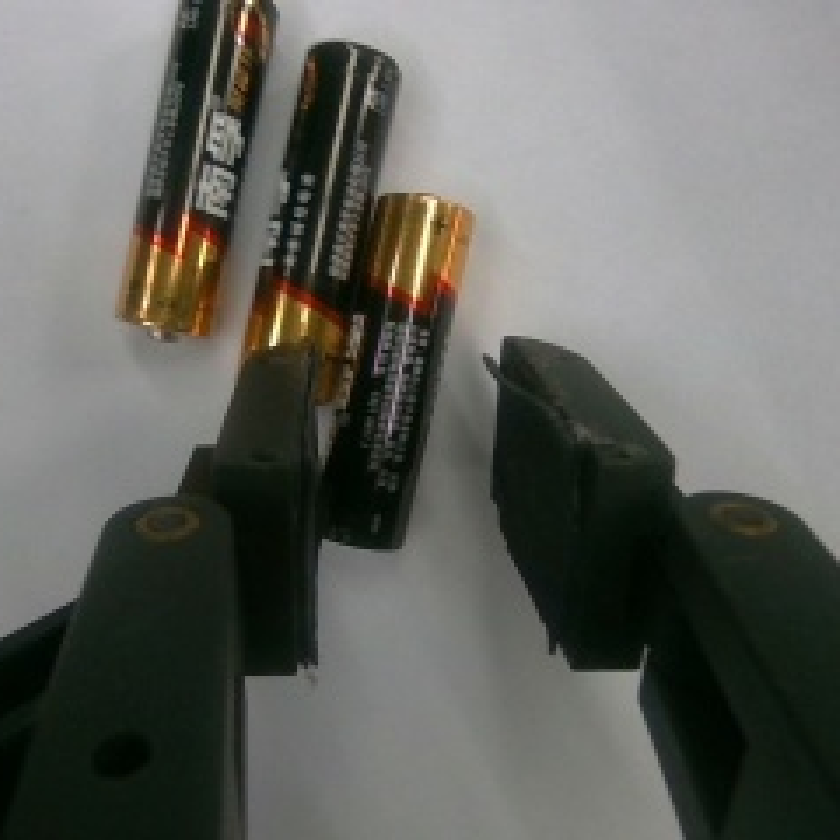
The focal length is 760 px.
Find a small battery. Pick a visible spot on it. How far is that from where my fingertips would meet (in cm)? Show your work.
Where the fingertips would meet: pixel (412, 463), depth ≈ 11.2 cm
Small battery: pixel (418, 243), depth ≈ 10.7 cm
Forward = object depth - fingertip depth = 10.7 - 11.2 = -0.5 cm
Right of the fingertips ≈ 0.0 cm
Down from the fingertips ≈ -3.1 cm
Straight-line distance = √(forward² + right² + down²) = √((-0.5)² + 0.0² + (-3.1)²) = 3.1 cm
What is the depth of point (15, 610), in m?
0.123
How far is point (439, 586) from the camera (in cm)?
11.9
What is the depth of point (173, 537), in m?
0.070
